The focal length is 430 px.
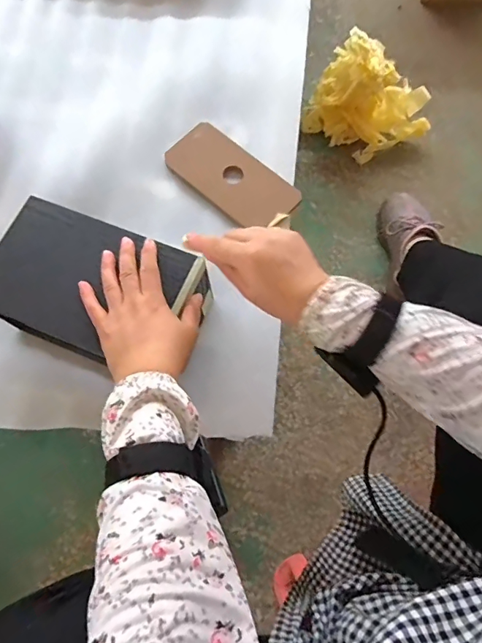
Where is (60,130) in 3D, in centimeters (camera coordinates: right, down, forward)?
(-27.3, -29.0, 64.6)

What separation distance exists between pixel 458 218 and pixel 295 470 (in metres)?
0.620

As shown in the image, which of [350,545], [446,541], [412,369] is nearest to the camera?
[412,369]

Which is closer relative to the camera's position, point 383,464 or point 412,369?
point 412,369

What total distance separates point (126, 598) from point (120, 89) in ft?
2.211

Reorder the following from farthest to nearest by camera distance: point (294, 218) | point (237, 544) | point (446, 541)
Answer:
point (294, 218), point (237, 544), point (446, 541)

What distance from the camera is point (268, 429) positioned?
1.612 ft

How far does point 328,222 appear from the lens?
88.1 centimetres

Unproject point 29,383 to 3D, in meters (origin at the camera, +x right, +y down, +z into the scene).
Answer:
(-0.258, 0.075, 0.520)

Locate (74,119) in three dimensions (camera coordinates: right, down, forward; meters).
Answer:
(-0.253, -0.308, 0.649)

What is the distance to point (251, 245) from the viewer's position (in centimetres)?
36.9

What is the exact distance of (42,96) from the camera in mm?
659

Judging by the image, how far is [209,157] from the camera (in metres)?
0.609

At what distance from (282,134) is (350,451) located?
1.717 ft

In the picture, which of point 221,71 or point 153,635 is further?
point 221,71

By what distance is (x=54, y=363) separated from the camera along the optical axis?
0.538m

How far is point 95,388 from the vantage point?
1.728 ft

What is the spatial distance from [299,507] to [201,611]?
19.33 inches

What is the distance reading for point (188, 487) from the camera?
0.301 metres

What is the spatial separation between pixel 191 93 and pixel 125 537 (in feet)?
2.050

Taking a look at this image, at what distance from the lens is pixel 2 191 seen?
24.28 inches

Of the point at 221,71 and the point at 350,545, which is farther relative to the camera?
the point at 221,71

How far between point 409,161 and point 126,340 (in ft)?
2.629
